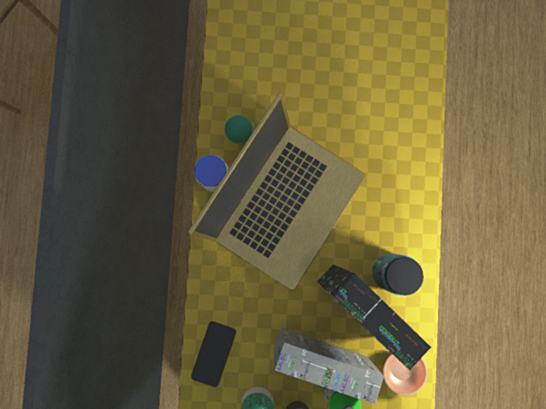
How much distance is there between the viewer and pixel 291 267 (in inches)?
43.05

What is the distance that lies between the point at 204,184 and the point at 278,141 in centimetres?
21.1

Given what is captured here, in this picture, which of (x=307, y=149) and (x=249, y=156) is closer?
(x=249, y=156)

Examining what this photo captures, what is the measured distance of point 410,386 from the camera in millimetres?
1075

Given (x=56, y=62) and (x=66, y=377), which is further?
(x=66, y=377)

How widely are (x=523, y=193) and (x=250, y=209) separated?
1523 millimetres

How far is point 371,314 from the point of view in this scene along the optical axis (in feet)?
2.713

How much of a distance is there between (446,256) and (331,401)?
4.127ft

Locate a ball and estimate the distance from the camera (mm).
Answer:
[238,129], 1060 mm

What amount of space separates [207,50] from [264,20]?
0.162m

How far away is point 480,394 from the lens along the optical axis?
2.001 metres

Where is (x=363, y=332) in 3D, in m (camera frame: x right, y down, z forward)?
(0.214, 0.306, 1.097)

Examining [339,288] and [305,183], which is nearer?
[339,288]

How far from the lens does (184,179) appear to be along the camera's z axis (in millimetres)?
2047

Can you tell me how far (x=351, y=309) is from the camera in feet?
2.713

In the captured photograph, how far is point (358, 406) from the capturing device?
3.183 feet

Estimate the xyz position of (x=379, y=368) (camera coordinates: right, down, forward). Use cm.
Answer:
(25.2, 39.0, 109.2)

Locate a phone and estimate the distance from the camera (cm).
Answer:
[213,354], 108.0 cm

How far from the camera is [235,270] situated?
1103 millimetres
